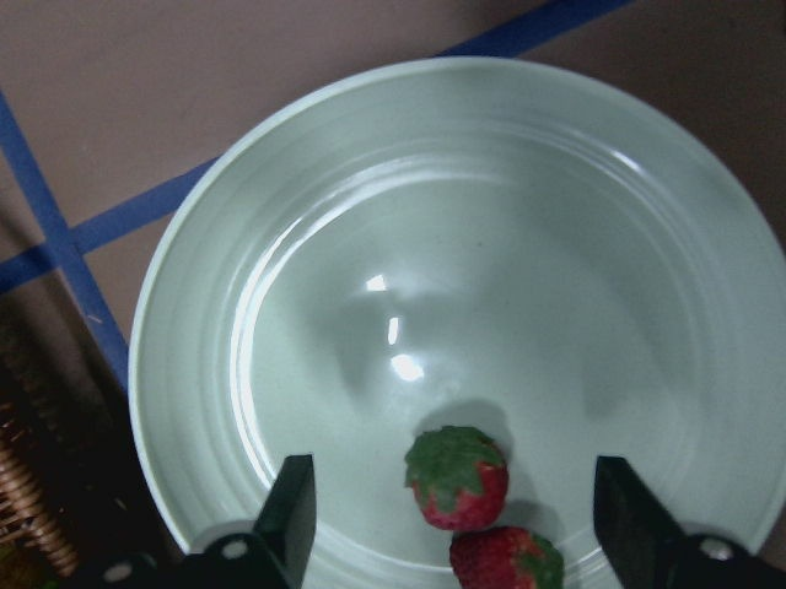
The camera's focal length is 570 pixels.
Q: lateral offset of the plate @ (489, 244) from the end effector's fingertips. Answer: Around 0.7 in to the right.
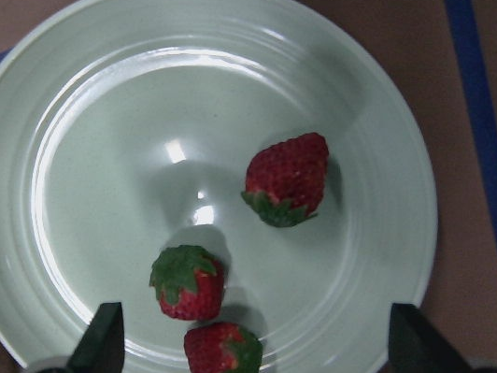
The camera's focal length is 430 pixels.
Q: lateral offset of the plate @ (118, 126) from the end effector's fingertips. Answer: Around 2.1 in to the left.
